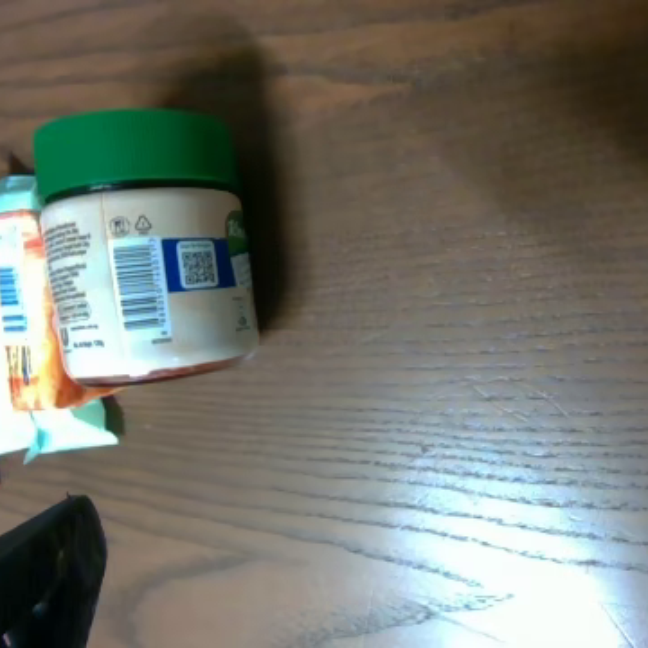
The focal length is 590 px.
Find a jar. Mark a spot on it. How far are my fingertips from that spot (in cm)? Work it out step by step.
Where the fingertips would meet: pixel (380, 535), depth ≈ 9.5 cm
Jar: pixel (141, 222), depth ≈ 18.0 cm
Ahead = object depth - fingertip depth = 18.0 - 9.5 = 8.5 cm
Right of the fingertips ≈ -7.4 cm
Down from the fingertips ≈ -6.5 cm
Total distance = √(ahead² + right² + down²) = √(8.5² + (-7.4)² + (-6.5)²) = 13.0 cm
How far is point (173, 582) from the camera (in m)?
0.268
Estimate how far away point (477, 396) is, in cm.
20.6
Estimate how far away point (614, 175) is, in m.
0.182
